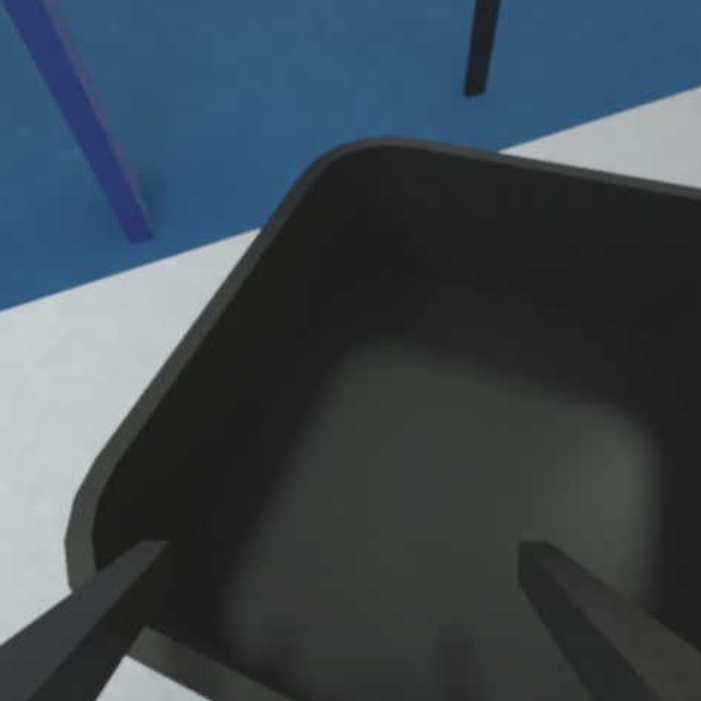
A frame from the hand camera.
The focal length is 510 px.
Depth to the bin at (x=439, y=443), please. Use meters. 0.233
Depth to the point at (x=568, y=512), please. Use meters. 0.211
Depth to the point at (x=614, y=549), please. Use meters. 0.202
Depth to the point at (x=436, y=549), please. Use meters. 0.205
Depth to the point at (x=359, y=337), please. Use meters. 0.272
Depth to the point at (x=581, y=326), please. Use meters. 0.269
